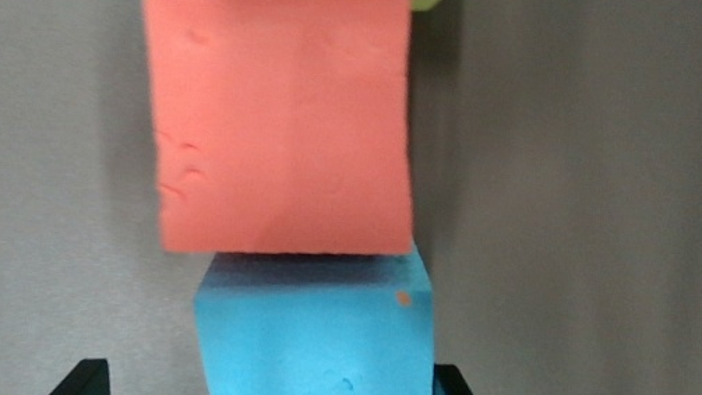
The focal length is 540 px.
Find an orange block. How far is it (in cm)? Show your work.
Location: (279, 83)
Endpoints: (153, 117), (404, 115)
Span in the image = √((404 − 153)² + (117 − 115)²) = 251 px
Physical span ≈ 5.7 cm
Depth = focal length × physical span / span in the image = 540 × 5.7 / 251 = 12.3 cm
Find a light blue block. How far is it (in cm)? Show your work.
Location: (317, 342)
Endpoints: (206, 377), (431, 373)
Span in the image = √((431 − 206)² + (377 − 373)²) = 225 px
Physical span ≈ 5.7 cm
Depth = focal length × physical span / span in the image = 540 × 5.7 / 225 = 13.7 cm
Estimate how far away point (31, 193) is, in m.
0.18
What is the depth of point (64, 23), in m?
0.17
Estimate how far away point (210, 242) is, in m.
0.13
